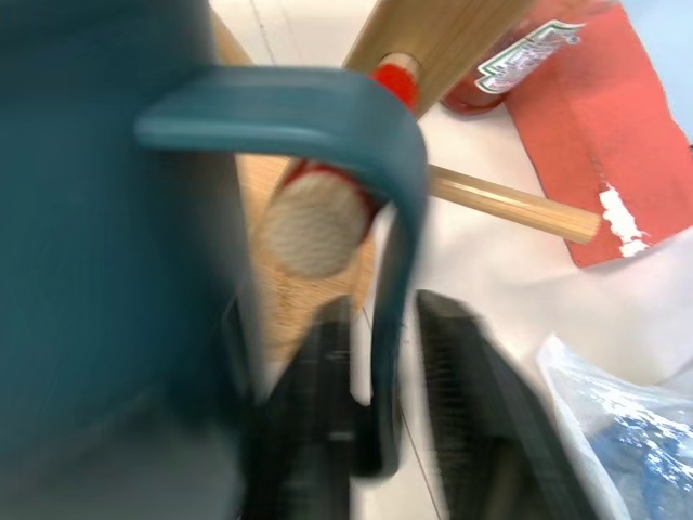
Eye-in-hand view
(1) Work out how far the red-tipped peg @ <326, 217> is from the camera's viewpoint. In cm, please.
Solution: 5.8 cm.
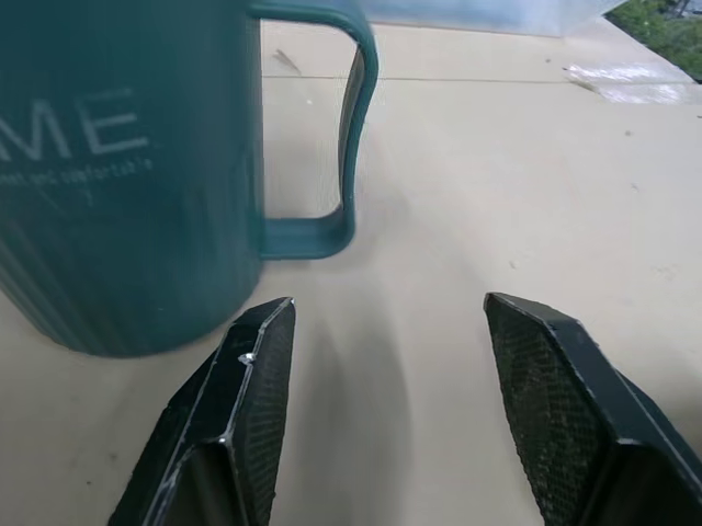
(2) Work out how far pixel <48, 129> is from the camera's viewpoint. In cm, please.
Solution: 6.6 cm.
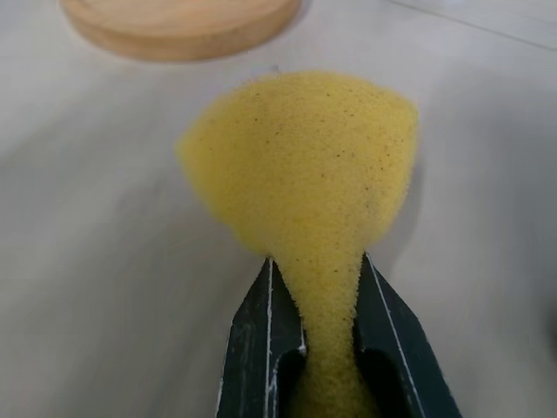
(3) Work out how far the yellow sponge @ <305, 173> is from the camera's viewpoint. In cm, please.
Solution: 8.3 cm.
